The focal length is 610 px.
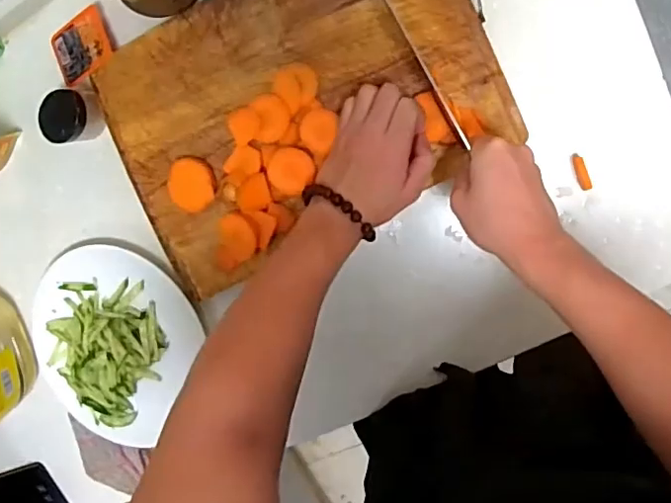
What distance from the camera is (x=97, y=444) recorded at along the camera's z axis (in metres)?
0.733

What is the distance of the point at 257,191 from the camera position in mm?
596

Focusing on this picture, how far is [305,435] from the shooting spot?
2.242ft

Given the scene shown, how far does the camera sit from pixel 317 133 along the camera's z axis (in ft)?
1.912

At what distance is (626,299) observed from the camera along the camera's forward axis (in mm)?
377

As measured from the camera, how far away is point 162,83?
595 mm

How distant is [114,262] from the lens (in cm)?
66.4

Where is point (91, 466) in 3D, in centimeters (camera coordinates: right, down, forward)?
(-34.6, 28.1, 74.0)

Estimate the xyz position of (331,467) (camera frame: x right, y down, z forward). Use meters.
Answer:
(-0.035, 0.548, 1.500)

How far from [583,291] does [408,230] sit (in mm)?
299

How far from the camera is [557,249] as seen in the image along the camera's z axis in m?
0.425

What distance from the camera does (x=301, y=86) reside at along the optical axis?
1.891 ft

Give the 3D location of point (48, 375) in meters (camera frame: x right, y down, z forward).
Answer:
(-0.377, 0.155, 0.705)
